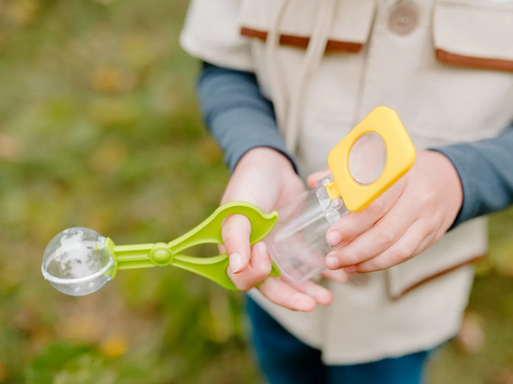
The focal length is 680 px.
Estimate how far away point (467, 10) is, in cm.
44.9
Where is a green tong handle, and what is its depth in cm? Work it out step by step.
Position in the image: (196, 238)
Edges: (114, 266), (274, 224)
Size in pixels = sqrt((274 - 114)^2 + (266 - 224)^2) = 165 px
Actual size: about 10.2 cm
Depth = focal length * actual size / size in pixels = 680 * 10.2 / 165 = 42.0 cm
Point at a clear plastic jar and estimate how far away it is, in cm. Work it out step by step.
Position in the image: (305, 233)
Edges: (286, 275), (330, 175)
Size in pixels = sqrt((330 - 286)^2 + (275 - 175)^2) = 109 px
Actual size: about 7.2 cm
Depth = focal length * actual size / size in pixels = 680 * 7.2 / 109 = 44.9 cm
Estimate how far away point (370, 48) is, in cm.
46.2
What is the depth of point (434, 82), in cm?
46.6
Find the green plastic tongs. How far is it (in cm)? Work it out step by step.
Position in the image: (104, 257)
Edges: (41, 269), (272, 228)
Size in pixels = sqrt((272 - 41)^2 + (269 - 228)^2) = 235 px
Actual size: about 14.3 cm
Depth = focal length * actual size / size in pixels = 680 * 14.3 / 235 = 41.4 cm
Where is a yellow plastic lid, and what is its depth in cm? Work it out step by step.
Position in the image: (370, 159)
Edges: (343, 200), (399, 116)
Size in pixels = sqrt((399 - 343)^2 + (200 - 116)^2) = 101 px
Actual size: about 5.5 cm
Depth = focal length * actual size / size in pixels = 680 * 5.5 / 101 = 37.0 cm
